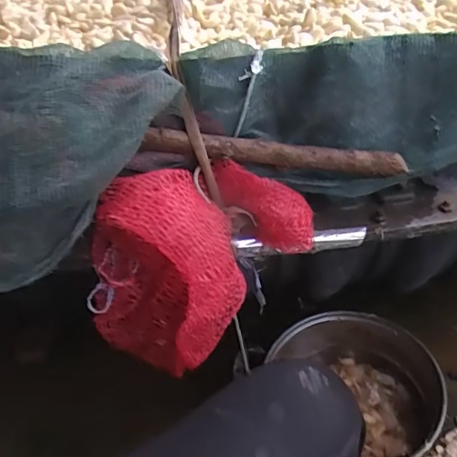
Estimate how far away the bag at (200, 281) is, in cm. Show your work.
Opposite edges: (92, 245), (312, 245)
Actual size: about 22.4 cm
Apparent size = 312 - 92 = 220 px
Focal length: about 470 px
Depth = focal length * actual size / apparent size = 470 * 22.4 / 220 = 47.9 cm
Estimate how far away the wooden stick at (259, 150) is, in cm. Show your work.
Opposite edges: (142, 140), (407, 168)
Actual size: about 27.5 cm
Apparent size = sqrt((407 - 142)^2 + (168 - 140)^2) = 266 px
Depth = focal length * actual size / apparent size = 470 * 27.5 / 266 = 48.6 cm
